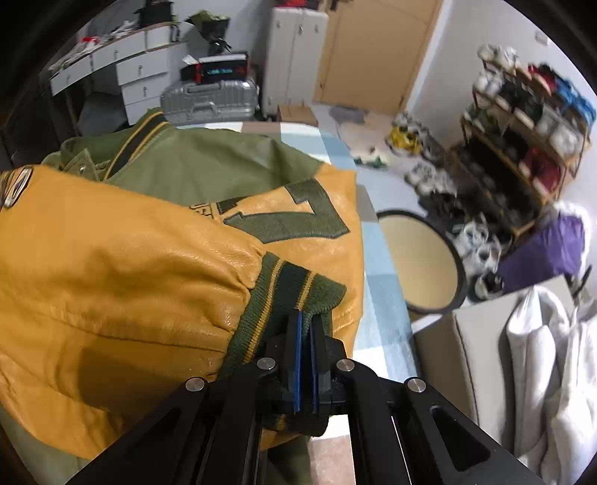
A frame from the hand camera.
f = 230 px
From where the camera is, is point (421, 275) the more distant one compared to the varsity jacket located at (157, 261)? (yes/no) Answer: yes
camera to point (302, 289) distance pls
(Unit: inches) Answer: Depth: 4.7 inches.
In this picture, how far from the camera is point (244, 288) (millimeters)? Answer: I'd say 114 millimeters.
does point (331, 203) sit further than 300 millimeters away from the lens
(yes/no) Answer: no
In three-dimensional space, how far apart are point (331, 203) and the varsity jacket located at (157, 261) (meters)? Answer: ~0.124 meters
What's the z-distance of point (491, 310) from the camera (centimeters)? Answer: Roughly 13.4 centimeters.
